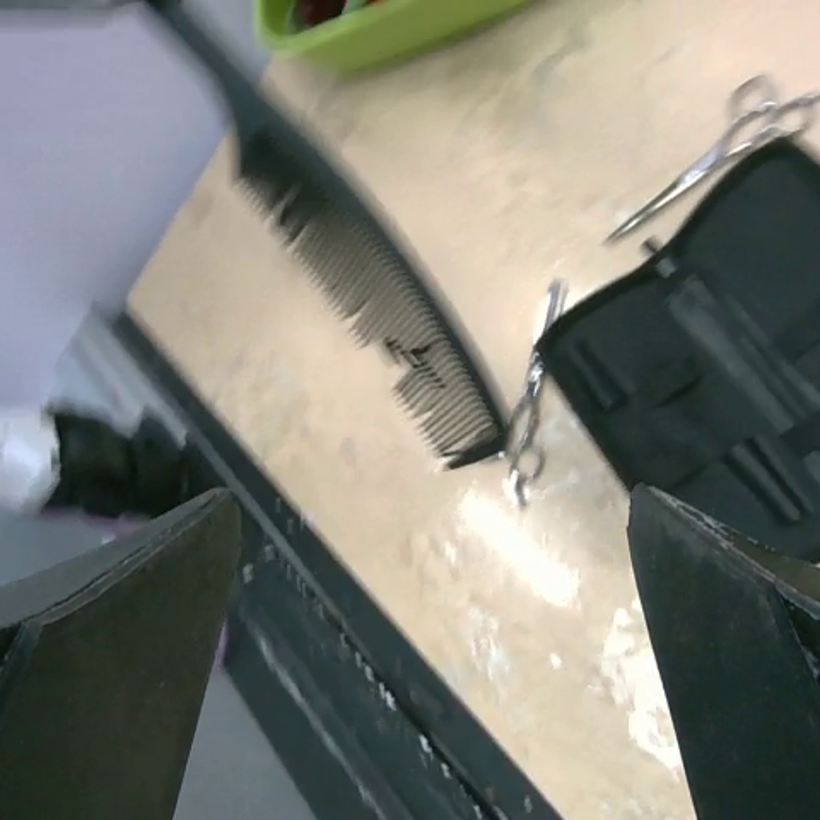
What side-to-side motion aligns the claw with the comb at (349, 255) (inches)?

0.9 to the left

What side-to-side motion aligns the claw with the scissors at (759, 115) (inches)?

8.6 to the right

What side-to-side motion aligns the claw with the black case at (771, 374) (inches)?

8.0 to the right

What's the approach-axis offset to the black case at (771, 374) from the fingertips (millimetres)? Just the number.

198

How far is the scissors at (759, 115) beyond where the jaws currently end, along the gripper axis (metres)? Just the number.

0.367

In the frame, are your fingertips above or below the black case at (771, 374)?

below

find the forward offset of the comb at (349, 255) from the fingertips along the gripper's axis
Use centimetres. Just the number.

7.5

